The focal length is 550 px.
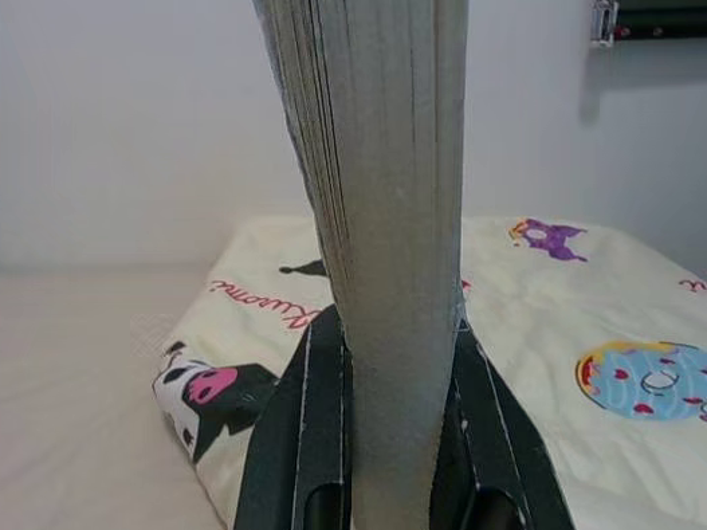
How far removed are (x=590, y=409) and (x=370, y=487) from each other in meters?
0.45

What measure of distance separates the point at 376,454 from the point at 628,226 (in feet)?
3.19

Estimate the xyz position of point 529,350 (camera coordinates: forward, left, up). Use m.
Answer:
(0.559, -0.178, -0.086)

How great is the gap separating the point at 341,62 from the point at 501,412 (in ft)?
0.16

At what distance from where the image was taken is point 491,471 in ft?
0.22

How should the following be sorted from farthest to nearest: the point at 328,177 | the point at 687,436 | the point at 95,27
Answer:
the point at 95,27
the point at 687,436
the point at 328,177

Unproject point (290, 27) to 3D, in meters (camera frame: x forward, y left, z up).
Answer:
(0.063, 0.007, 0.028)

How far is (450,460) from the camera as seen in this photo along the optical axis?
0.241 feet

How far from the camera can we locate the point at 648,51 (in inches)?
33.05

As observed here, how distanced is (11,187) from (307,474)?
945 mm

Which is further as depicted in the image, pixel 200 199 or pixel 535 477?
pixel 200 199

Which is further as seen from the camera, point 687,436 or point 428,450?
point 687,436

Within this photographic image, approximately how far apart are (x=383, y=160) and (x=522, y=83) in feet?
2.83

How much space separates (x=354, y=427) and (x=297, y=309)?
0.57 meters

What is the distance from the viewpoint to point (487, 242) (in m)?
0.82

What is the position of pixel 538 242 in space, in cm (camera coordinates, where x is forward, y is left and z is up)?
(81.7, -27.6, 3.5)

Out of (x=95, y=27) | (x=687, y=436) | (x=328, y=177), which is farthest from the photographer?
(x=95, y=27)

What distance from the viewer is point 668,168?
90.0 centimetres

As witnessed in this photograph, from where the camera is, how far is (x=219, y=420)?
16.46 inches

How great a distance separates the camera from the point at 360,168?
0.07 metres

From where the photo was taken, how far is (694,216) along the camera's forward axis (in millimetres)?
933

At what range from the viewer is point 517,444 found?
0.229 ft

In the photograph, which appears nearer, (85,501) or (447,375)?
(447,375)
